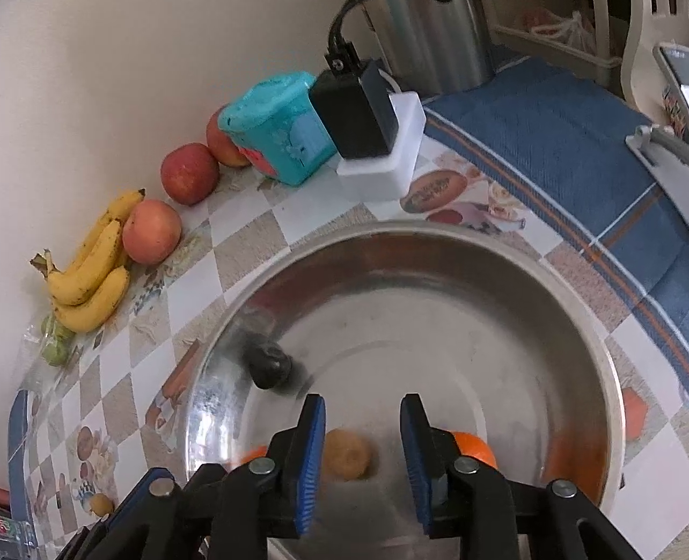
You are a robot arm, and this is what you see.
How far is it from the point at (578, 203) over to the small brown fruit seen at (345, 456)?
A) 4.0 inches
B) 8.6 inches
B

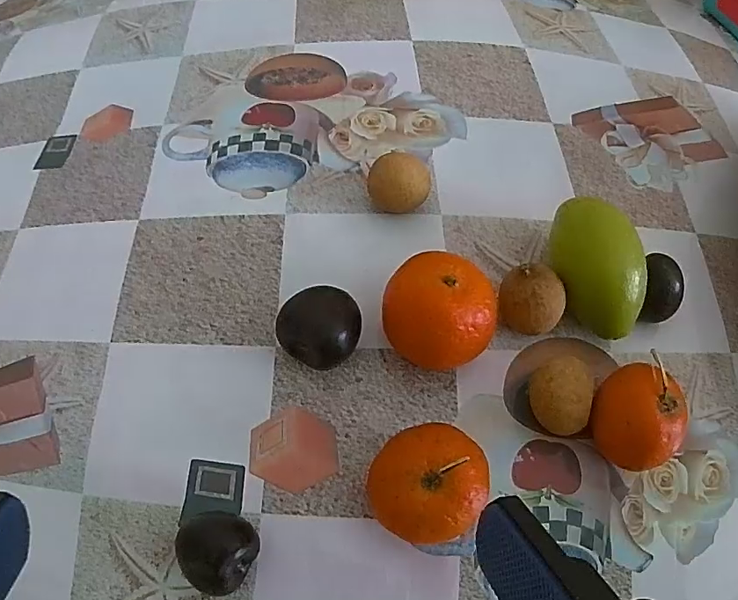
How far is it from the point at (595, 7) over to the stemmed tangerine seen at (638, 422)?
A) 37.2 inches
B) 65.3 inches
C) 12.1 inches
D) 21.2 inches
C

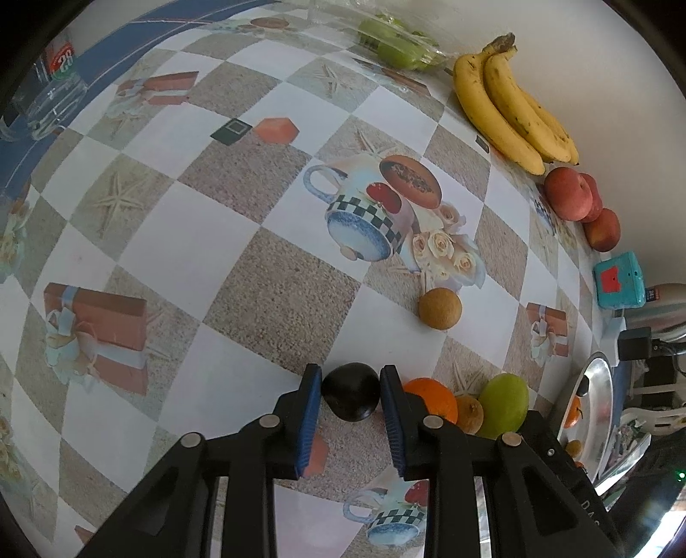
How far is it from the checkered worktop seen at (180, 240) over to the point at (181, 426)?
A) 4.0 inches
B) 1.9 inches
A

